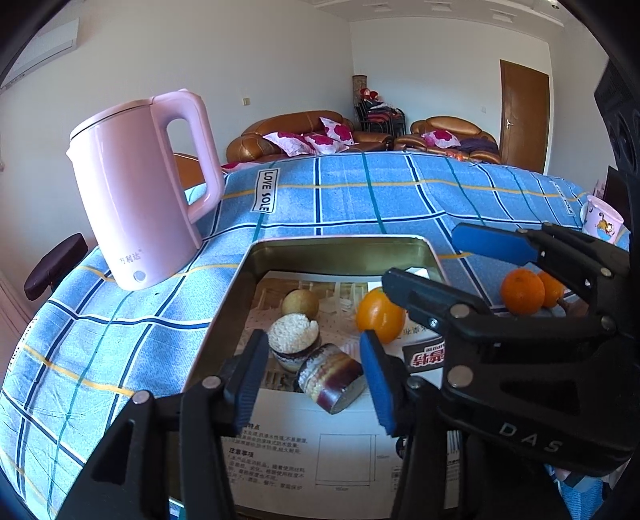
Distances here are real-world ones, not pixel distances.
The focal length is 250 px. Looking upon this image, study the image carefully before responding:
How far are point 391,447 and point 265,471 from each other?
2.84 inches

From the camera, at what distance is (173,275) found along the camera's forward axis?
0.262 m

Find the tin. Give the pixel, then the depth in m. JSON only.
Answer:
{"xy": [340, 248], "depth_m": 0.205}

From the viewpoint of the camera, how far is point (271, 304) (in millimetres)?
206

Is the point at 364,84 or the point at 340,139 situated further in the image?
the point at 364,84

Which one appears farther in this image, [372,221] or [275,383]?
[372,221]

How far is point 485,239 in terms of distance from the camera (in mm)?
119

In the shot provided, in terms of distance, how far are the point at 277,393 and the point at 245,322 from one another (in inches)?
2.74

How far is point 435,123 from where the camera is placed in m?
2.816

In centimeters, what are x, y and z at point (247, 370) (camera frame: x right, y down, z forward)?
(-2.5, 3.7, 8.6)

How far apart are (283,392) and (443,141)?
3461mm

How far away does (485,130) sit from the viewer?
263.2cm

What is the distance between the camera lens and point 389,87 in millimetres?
3138

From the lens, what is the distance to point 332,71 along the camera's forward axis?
2.871 m

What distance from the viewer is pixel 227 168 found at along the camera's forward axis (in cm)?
132.4

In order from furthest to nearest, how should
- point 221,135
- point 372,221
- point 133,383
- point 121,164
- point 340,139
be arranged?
point 340,139, point 221,135, point 372,221, point 121,164, point 133,383

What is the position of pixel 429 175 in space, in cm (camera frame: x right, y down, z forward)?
(18.6, -15.6, 33.7)

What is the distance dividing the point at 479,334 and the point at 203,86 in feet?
8.717
